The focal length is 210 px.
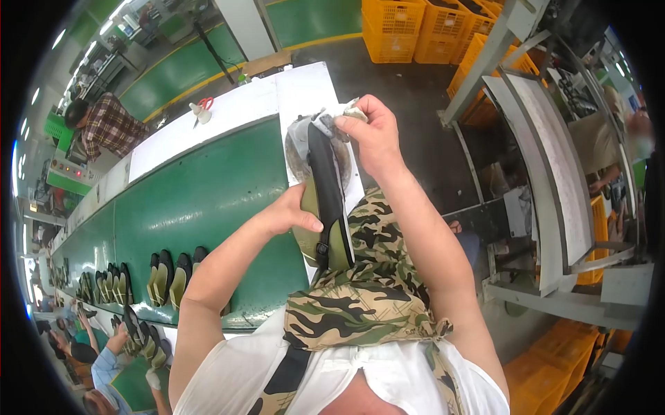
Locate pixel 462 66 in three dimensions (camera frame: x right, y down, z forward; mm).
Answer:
(1048, -1165, 1253)

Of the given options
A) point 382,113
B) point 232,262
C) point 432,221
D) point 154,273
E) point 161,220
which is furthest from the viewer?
point 161,220

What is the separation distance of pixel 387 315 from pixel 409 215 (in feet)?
0.526

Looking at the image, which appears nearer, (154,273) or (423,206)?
(423,206)

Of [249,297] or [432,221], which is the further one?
[249,297]

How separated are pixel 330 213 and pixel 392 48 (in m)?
1.963

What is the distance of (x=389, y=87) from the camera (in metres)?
1.714

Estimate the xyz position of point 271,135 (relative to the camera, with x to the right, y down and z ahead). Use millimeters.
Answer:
(-271, -297, 833)

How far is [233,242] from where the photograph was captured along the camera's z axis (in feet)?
1.124

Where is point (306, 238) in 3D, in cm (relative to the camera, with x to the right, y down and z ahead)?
(-5.5, 5.8, 38.1)

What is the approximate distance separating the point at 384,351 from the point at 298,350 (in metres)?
0.098

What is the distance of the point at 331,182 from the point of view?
1.020 feet

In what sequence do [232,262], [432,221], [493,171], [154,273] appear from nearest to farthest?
[432,221] < [232,262] < [154,273] < [493,171]

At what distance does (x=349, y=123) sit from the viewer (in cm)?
27.6

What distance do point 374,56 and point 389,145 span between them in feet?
6.544

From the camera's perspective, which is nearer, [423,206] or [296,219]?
[423,206]

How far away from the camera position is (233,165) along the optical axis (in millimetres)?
828

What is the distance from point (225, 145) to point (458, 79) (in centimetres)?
184.2

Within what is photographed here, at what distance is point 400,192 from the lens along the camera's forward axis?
0.981ft

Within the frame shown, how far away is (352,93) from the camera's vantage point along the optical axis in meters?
1.739

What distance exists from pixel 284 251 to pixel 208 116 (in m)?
0.741

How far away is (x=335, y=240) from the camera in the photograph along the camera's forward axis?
0.356 m

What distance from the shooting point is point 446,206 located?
1.467 meters
